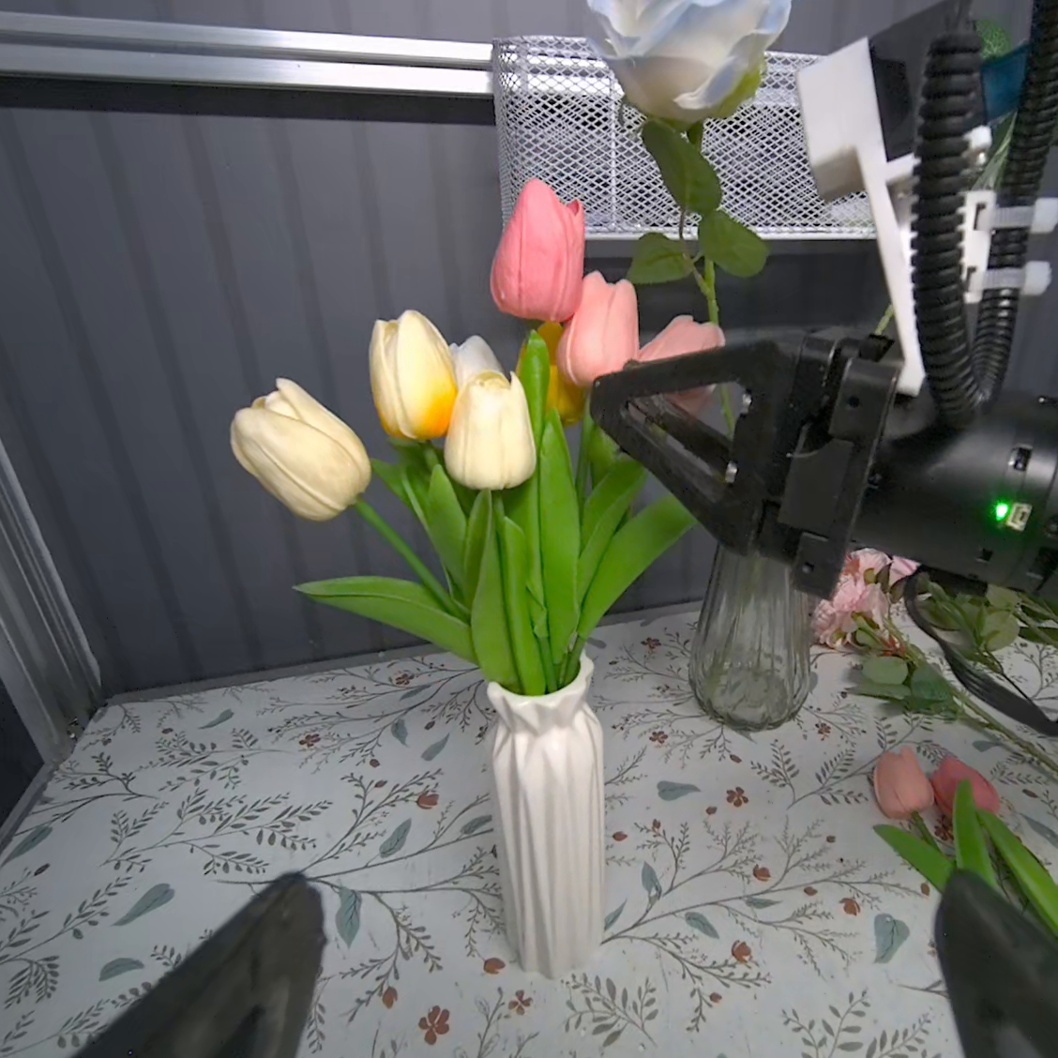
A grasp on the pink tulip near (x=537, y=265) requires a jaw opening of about 33 millimeters.
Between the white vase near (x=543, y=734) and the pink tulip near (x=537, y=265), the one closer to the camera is the pink tulip.
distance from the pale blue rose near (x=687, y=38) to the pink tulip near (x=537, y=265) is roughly 87 millimeters
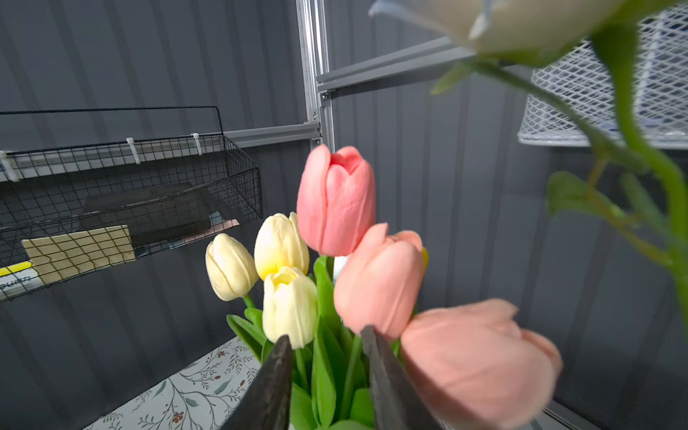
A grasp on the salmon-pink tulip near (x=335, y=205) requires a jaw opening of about 29 millimeters.
